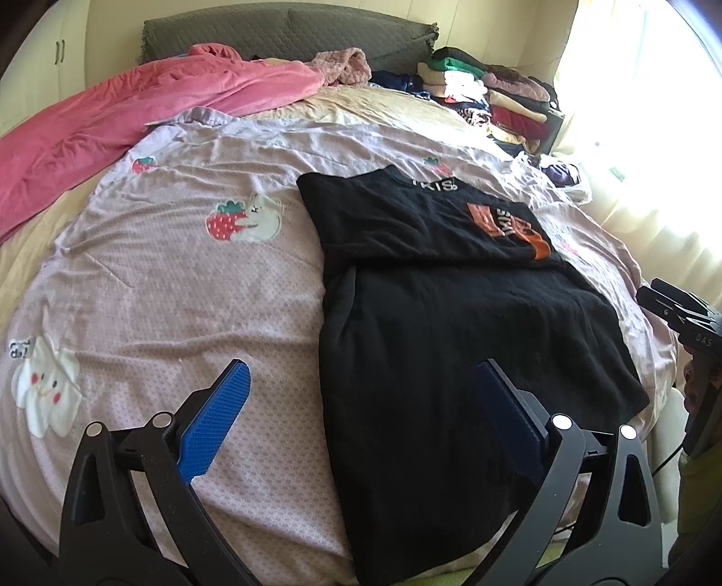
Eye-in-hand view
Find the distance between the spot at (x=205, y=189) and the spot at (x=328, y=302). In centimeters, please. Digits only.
25.3
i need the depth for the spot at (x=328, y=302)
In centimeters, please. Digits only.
22.2
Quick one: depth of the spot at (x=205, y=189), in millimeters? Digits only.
319
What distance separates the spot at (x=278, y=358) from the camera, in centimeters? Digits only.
18.3
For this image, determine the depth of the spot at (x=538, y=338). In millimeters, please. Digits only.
230
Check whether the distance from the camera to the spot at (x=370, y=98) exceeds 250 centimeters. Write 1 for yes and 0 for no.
0
